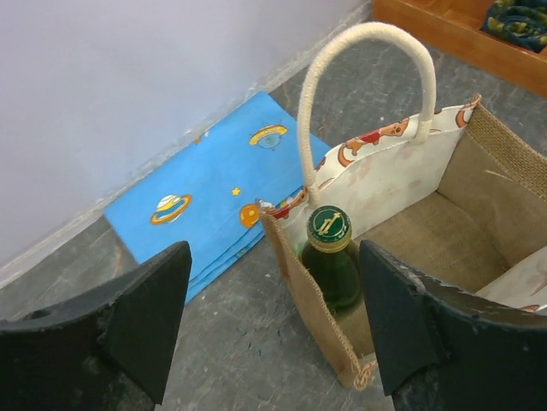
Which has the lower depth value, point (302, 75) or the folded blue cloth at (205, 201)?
the folded blue cloth at (205, 201)
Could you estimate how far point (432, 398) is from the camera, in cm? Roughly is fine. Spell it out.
eight centimetres
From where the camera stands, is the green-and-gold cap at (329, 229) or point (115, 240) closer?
the green-and-gold cap at (329, 229)
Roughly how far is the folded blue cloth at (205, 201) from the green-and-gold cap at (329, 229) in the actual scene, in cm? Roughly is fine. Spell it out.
twenty-six centimetres
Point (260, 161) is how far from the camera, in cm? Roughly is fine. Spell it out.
forty-five centimetres
